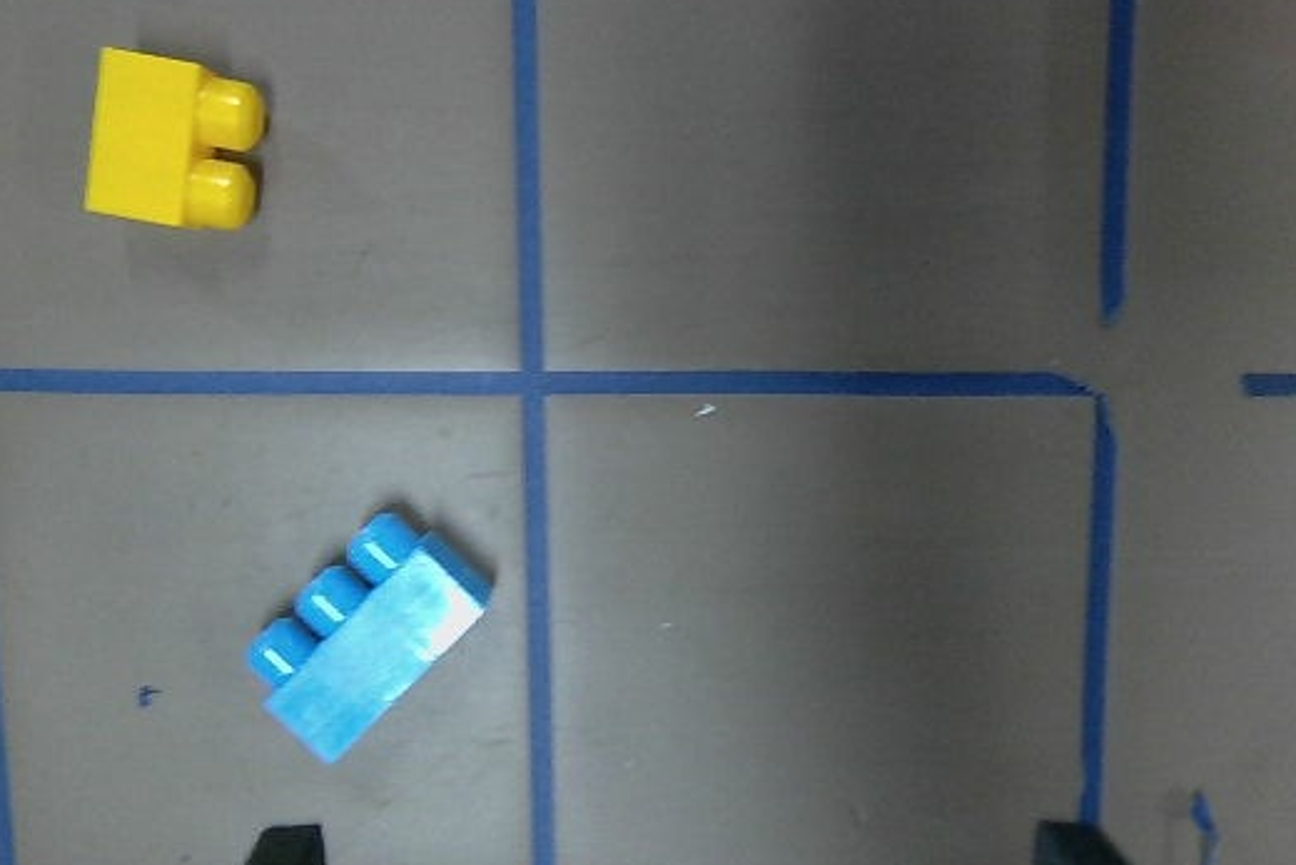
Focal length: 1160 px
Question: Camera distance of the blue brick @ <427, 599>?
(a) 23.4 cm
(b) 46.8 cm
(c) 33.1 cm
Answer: (b)

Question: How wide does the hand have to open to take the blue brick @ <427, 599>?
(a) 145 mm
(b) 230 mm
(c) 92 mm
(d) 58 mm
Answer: (d)

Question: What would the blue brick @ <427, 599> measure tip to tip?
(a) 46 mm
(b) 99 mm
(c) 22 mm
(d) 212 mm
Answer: (b)

